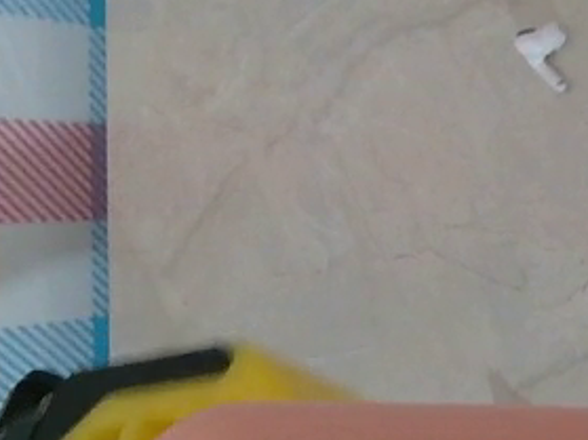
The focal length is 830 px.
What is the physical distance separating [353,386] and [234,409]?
411 mm

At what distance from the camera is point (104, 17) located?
77.6 cm

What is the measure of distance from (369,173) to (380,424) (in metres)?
0.395

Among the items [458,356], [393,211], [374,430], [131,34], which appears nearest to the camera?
[374,430]

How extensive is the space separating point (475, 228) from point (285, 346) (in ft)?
0.568

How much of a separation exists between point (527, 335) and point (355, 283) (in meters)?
0.121

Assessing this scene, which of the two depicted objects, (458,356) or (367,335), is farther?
(367,335)

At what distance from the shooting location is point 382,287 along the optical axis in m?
0.458

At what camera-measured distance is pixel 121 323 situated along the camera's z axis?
0.700 m

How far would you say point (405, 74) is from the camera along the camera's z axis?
0.439 m

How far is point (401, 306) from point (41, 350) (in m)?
0.407

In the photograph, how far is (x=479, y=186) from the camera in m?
0.401

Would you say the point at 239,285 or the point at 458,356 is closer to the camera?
the point at 458,356

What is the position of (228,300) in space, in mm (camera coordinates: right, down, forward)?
(-43, 54, 576)

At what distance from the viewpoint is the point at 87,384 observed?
14.8cm

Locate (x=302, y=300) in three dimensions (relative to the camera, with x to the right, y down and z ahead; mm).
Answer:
(6, 49, 513)

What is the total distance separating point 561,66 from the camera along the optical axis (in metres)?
0.361

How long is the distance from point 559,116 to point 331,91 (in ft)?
0.522

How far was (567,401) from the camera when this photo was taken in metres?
0.365

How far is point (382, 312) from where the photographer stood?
0.458m

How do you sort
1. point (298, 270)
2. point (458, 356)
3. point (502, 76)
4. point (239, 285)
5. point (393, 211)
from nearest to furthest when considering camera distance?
point (502, 76)
point (458, 356)
point (393, 211)
point (298, 270)
point (239, 285)

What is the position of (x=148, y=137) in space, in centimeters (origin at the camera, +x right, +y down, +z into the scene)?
(-11.0, -6.4, 65.7)
